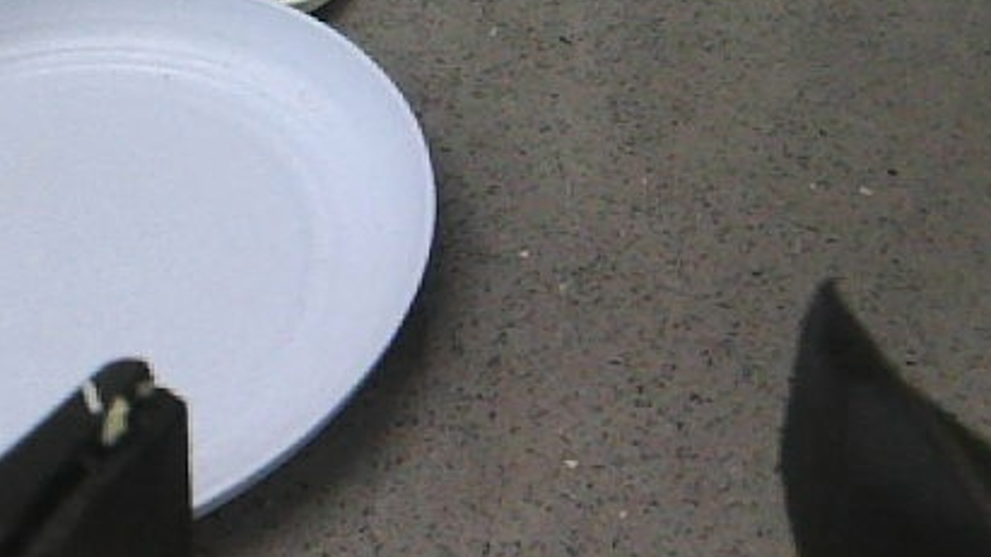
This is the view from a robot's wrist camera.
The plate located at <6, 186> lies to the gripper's left.
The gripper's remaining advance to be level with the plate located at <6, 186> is 9.9 inches.
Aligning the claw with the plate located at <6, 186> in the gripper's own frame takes 5.9 inches to the left and 3.4 inches down.
